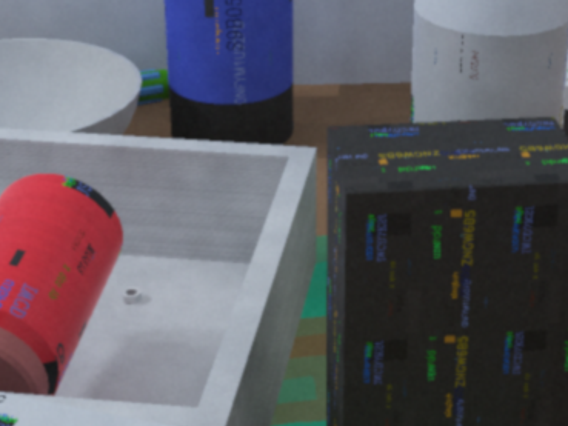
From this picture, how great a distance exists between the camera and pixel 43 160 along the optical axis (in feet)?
2.548

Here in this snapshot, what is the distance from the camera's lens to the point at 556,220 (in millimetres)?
534

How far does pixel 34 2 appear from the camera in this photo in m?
0.993

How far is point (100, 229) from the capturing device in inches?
25.88

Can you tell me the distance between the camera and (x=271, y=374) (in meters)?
0.650

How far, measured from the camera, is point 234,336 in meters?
0.593

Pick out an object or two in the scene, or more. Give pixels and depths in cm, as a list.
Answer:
- box [453,311]: 55.0 cm

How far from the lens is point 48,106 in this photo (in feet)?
3.118

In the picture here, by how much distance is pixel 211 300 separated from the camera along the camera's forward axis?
0.753 m
